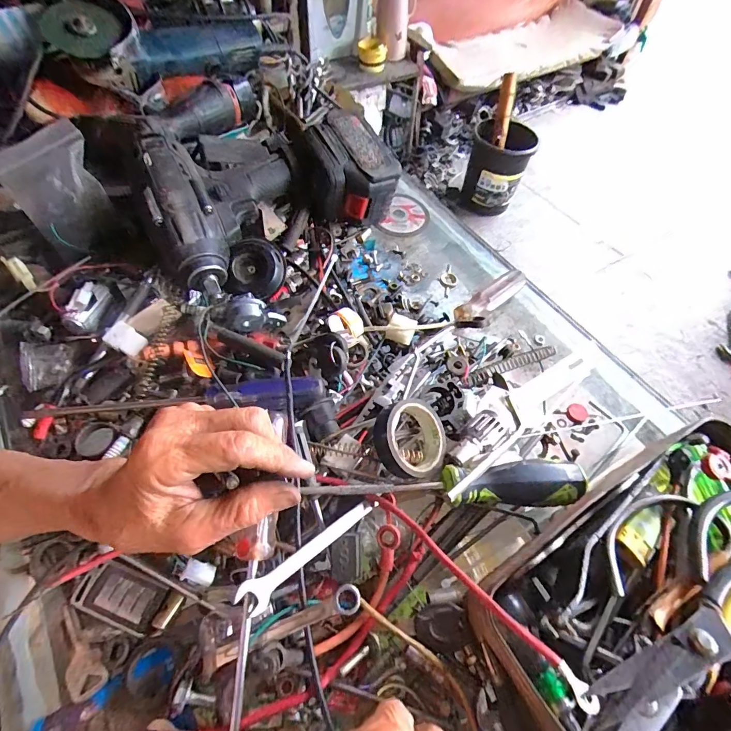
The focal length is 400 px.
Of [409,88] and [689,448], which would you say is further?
[409,88]

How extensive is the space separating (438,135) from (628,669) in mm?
2669

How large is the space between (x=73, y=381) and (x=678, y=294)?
7.792 feet

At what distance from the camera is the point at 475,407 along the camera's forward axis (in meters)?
0.341

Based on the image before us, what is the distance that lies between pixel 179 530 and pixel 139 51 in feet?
2.236

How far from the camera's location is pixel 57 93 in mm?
610

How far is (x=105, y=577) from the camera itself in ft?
0.888

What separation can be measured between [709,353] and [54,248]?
2186 mm

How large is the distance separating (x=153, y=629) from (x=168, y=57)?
0.799 meters

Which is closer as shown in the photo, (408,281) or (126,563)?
(126,563)

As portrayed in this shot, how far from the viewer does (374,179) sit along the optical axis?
0.421m

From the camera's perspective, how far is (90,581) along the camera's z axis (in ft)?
0.888

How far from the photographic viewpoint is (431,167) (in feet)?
6.878

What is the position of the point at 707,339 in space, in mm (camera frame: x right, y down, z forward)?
(1486, -113, 1720)

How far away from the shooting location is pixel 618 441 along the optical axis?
34.4 cm

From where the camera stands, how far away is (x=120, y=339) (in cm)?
34.9

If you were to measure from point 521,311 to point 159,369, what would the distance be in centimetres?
36.7

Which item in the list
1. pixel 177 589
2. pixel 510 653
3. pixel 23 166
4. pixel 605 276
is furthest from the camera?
pixel 605 276

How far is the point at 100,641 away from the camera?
0.257 metres

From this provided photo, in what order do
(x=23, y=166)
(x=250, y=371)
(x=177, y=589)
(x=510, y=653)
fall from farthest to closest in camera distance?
(x=23, y=166) > (x=250, y=371) > (x=177, y=589) > (x=510, y=653)

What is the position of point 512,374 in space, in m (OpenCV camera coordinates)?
(0.139, 0.008, 0.375)

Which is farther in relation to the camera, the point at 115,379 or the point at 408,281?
the point at 408,281

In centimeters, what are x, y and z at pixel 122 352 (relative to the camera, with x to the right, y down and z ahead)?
(-21.7, -1.2, 35.4)
